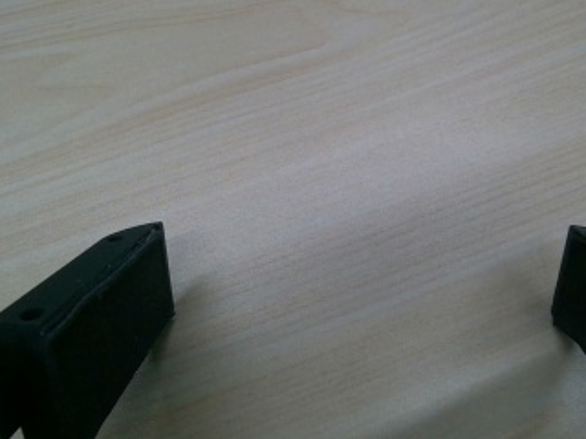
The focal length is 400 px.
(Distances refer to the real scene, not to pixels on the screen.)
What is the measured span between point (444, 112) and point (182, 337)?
102 mm

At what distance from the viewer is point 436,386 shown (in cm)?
9.1

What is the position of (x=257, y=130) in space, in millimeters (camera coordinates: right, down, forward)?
(-11, -28, 126)

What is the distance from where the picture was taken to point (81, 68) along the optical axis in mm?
144

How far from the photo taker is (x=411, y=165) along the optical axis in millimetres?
117

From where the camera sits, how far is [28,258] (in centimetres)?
11.4

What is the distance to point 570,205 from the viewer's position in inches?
4.23

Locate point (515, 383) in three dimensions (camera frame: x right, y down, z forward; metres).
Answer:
(0.053, 0.039, 0.090)

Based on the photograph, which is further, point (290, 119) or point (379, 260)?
point (290, 119)

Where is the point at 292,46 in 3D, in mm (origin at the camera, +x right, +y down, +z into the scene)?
(0, -61, 141)

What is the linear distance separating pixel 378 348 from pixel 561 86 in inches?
4.20

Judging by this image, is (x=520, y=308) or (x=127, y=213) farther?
(x=127, y=213)

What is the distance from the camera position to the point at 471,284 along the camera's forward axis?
0.101 metres

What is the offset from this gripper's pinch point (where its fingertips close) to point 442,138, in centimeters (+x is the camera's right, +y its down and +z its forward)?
(2.7, -3.3, 0.7)

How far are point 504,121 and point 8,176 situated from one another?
0.153 metres

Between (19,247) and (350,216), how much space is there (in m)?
0.092

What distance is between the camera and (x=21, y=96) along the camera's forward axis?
0.140 metres

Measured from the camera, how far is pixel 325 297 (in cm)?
10.2

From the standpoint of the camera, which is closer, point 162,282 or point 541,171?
point 162,282

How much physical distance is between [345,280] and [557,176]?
71 millimetres

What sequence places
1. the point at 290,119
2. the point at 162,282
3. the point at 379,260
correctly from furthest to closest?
the point at 290,119 → the point at 379,260 → the point at 162,282

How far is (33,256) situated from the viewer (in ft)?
0.374

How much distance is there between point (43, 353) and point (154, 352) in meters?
0.045

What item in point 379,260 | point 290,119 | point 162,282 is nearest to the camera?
point 162,282

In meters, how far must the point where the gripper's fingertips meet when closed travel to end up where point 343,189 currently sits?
0.017

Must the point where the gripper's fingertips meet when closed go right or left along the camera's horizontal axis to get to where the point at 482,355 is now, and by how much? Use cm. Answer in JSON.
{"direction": "right", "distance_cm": 2.7}

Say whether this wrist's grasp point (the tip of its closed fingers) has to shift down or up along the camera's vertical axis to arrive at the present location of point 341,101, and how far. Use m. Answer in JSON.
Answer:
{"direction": "up", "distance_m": 0.046}
